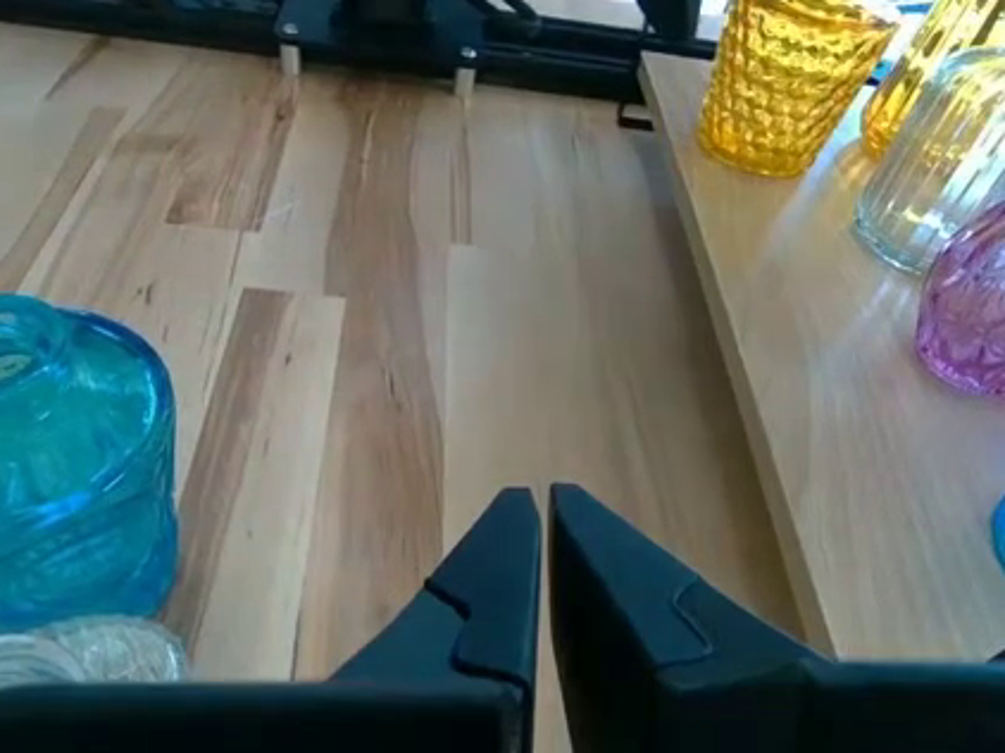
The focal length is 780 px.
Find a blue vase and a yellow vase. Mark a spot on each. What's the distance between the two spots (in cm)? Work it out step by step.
Blue vase: pixel (5, 434), depth ~ 16.8 cm
Yellow vase: pixel (803, 39), depth ~ 33.2 cm
Offset in the image plane ~ 29.4 cm
Depth offset = 33.2 - 16.8 = 16.4 cm
Total distance = sqrt(offset in the image plane**2 + depth offset**2) = sqrt(29.4**2 + 16.4**2) = 33.7 cm
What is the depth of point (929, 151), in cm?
31.2
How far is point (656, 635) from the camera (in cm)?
6.4
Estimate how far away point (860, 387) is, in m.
0.279
